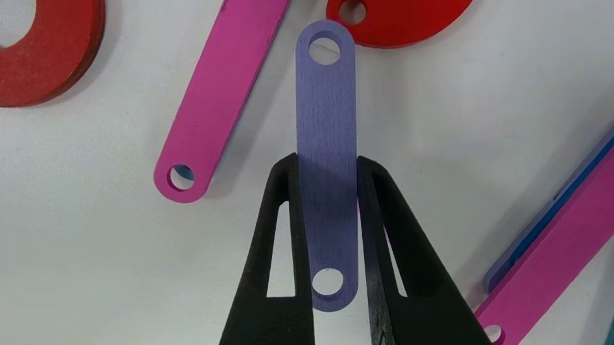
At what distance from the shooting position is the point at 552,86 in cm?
15.2

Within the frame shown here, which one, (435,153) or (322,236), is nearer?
(322,236)

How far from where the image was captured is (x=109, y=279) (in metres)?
0.157

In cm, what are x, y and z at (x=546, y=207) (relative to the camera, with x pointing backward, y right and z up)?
(-15.6, 9.1, -1.3)

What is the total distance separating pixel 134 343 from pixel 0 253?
6.3 cm

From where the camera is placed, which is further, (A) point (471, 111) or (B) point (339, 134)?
(A) point (471, 111)

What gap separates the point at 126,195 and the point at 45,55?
2.19 inches

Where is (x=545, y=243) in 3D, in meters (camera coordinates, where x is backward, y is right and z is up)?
(-0.148, 0.087, -0.026)

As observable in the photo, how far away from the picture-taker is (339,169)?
0.413 ft

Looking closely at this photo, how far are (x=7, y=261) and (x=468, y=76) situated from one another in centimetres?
19.0

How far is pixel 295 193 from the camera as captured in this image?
112mm

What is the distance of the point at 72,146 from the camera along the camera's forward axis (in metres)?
0.150

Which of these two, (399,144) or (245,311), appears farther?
(399,144)

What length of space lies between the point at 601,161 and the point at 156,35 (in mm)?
166

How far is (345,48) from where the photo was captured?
0.121m

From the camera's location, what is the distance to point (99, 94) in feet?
0.484

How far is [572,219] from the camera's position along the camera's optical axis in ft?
0.484
